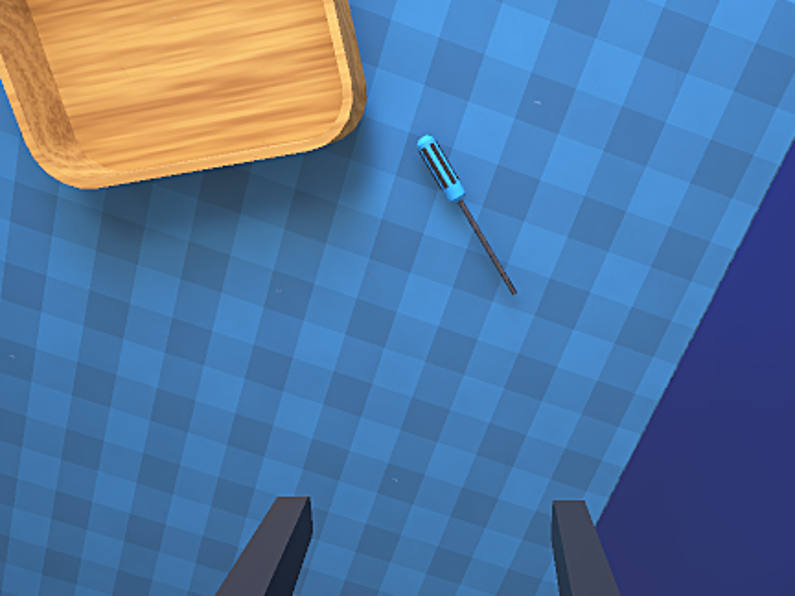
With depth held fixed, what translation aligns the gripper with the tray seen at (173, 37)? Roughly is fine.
Left by 15 cm / up by 12 cm

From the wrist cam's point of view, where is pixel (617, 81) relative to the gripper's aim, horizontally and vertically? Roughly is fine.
Right by 9 cm / up by 9 cm

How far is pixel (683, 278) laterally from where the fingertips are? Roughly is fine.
Right by 13 cm

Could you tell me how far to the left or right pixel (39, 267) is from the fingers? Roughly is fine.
Left by 26 cm

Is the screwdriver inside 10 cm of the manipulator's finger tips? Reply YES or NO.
NO

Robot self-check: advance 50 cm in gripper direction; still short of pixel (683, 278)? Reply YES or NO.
NO

